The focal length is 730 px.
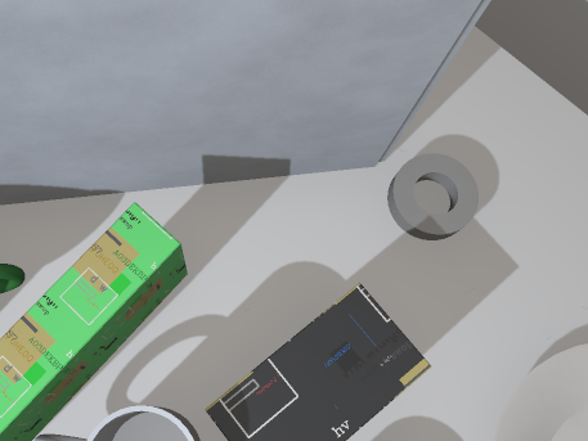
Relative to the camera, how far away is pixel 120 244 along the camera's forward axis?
1.397 feet

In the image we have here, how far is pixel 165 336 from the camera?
1.691 ft

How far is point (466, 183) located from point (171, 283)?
225 millimetres

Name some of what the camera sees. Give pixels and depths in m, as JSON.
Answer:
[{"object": "box", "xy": [68, 332], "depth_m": 0.410}]

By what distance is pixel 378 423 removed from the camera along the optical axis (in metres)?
0.52

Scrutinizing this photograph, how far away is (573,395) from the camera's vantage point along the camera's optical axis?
1.726 feet

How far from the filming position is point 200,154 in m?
0.48

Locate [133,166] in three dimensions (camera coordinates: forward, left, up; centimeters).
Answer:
(48.6, 10.9, 3.7)

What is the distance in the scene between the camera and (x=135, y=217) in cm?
43.1

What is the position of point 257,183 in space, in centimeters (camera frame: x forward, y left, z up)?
(55.1, 2.8, 2.8)

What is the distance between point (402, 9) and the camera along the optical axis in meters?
0.34

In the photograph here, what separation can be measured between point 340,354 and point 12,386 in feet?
0.64

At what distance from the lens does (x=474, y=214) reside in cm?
54.1
